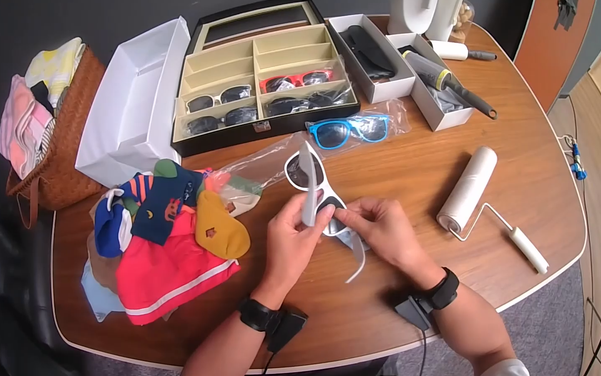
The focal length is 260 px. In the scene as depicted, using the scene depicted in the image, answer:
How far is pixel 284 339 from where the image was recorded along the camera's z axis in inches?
12.17

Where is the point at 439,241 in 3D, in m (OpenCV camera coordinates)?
(0.224, 0.086, 0.367)

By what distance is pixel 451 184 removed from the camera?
1.282 feet

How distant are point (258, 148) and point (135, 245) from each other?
25.8 centimetres

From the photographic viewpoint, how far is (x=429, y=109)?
0.414 meters

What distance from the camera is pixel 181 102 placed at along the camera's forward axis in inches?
18.34

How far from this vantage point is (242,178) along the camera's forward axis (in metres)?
0.406

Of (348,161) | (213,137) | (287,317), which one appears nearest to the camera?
(287,317)

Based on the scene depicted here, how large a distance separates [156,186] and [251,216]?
0.519 feet

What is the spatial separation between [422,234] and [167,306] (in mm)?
421

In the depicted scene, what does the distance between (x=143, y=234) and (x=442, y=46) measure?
2.297 ft

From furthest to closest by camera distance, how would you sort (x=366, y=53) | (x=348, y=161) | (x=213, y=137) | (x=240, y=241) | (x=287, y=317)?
(x=213, y=137) → (x=366, y=53) → (x=348, y=161) → (x=240, y=241) → (x=287, y=317)

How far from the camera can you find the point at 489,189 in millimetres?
393

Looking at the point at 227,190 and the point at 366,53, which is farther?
the point at 366,53

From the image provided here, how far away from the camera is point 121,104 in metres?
0.527

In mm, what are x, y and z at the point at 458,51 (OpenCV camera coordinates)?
(381, -328, 468)

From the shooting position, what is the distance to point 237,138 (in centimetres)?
64.3

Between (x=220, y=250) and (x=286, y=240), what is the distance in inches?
4.76

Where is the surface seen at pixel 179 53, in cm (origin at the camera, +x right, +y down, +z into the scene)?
(-28.1, -31.7, 49.5)

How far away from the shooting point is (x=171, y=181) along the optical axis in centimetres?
35.1

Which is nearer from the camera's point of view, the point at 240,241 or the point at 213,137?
the point at 240,241

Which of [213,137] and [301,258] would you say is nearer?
[301,258]

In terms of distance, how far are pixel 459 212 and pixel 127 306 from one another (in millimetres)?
509
